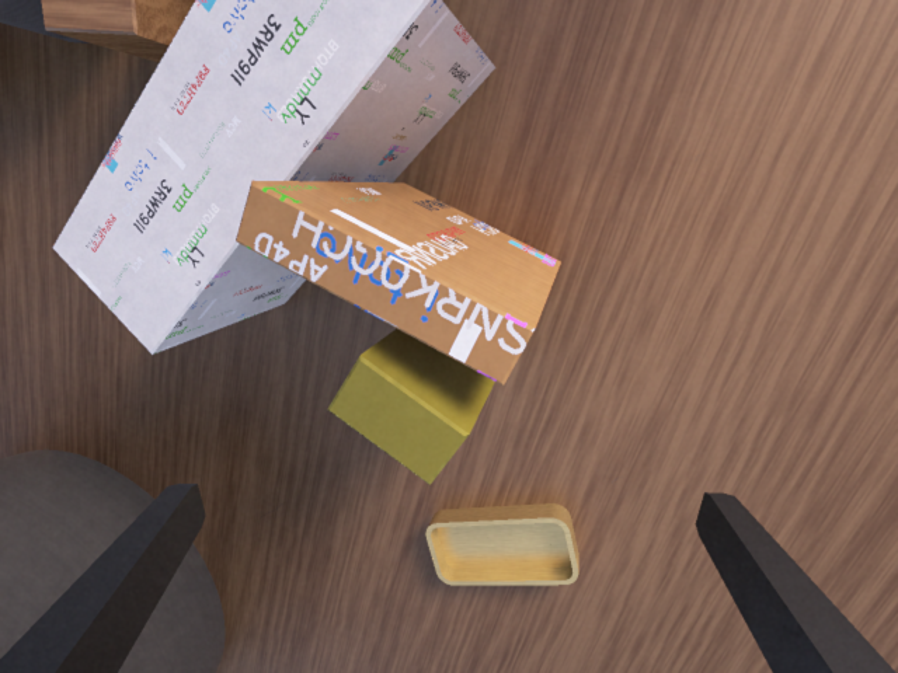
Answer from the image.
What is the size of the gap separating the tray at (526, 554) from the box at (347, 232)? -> ~10.0 cm.
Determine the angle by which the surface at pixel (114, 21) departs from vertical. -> ~90°.
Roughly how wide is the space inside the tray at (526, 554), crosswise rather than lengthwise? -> ~3.1 cm.
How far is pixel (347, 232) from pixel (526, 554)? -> ~19.5 cm.
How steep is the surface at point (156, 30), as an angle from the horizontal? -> ~90°.
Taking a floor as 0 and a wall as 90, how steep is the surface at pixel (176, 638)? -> ~78°.
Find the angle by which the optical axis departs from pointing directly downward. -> ~22°.
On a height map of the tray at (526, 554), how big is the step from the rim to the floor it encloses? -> ~0.9 cm.
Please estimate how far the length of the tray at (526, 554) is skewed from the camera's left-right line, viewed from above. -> ~14°.
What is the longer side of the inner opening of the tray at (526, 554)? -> ~6.5 cm.
